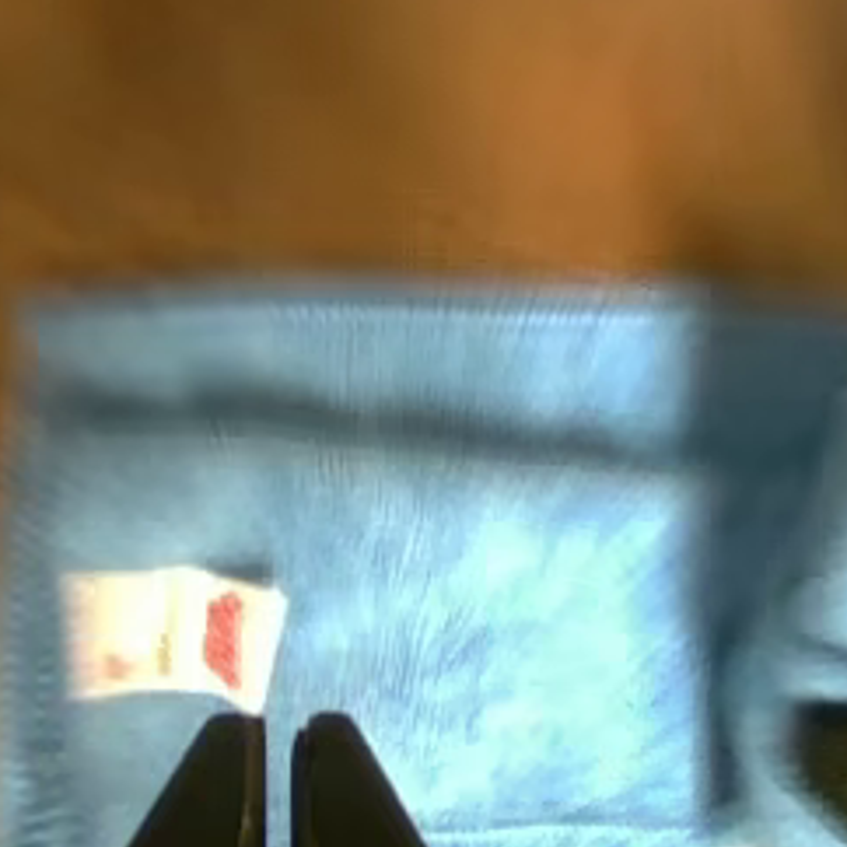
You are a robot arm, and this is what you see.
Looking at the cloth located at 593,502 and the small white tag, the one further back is the cloth.
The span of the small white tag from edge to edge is 2 centimeters.
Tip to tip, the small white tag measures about 3 centimeters.
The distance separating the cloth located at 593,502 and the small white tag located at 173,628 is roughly 9 centimeters.
